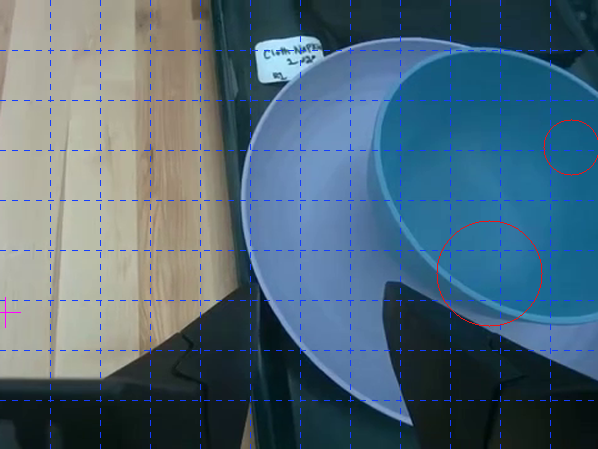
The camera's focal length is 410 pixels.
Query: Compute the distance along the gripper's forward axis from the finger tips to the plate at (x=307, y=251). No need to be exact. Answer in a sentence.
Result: The forward distance from the fingertips along the approach axis to the plate at (x=307, y=251) is 0.13 meters.
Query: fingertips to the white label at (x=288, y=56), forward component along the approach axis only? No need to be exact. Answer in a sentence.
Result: For the fingertips to be even with the white label at (x=288, y=56), the arm must advance 0.24 meters.
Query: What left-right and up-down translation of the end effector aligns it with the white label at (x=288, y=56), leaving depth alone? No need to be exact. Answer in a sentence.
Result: Pointing the fingers straight at the white label at (x=288, y=56) calls for a shift of 0.01 meters left and 0.07 meters up.
